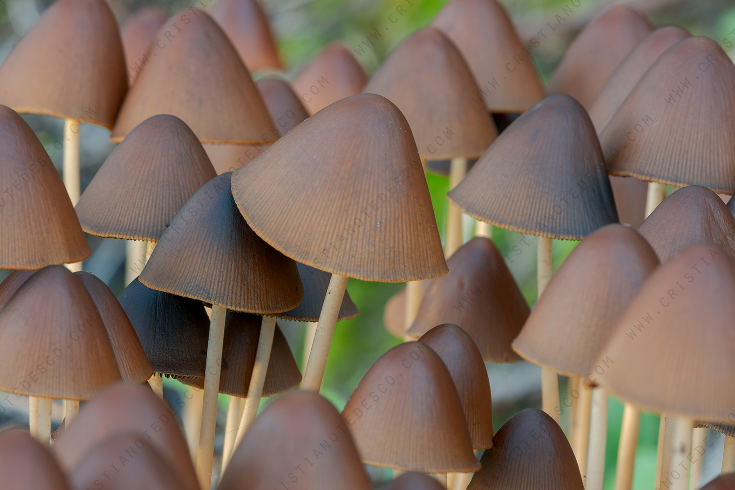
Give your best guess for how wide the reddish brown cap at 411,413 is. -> 0.016 m.
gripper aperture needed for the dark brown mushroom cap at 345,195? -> 0.025 m.
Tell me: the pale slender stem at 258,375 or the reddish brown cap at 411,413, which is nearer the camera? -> The reddish brown cap.
